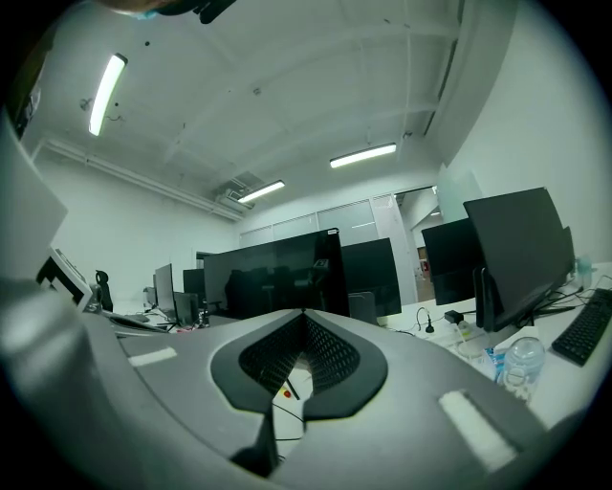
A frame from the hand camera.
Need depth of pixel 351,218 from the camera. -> about 9.0 ft
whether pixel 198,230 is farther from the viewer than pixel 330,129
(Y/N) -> Y
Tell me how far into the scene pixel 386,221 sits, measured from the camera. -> about 8.2 ft
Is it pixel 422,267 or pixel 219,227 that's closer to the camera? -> pixel 422,267
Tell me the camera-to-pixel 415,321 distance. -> about 1.9 ft
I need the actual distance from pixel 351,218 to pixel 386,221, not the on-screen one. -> about 2.2 ft
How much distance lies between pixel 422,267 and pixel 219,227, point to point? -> about 15.5 ft
